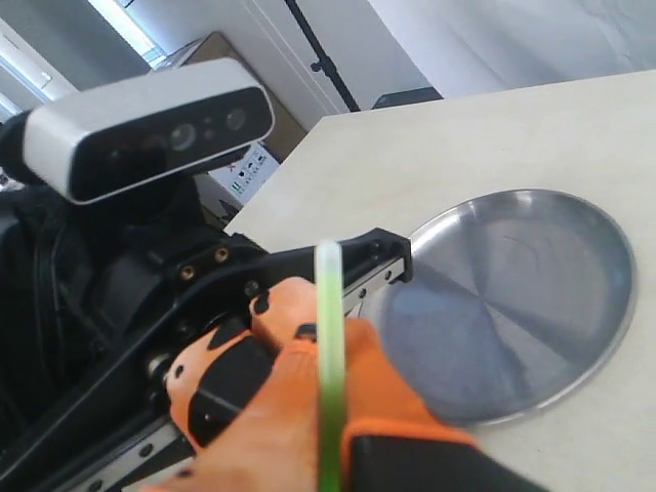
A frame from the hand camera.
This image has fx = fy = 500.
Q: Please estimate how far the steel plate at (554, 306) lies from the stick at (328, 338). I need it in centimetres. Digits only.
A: 36.1
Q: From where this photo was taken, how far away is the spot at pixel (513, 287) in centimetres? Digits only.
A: 43.7
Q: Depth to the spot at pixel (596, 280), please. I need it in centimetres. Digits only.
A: 39.7
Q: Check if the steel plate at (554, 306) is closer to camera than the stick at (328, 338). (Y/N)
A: N
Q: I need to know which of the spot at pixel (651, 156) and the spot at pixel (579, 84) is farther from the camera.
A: spot at pixel (579, 84)
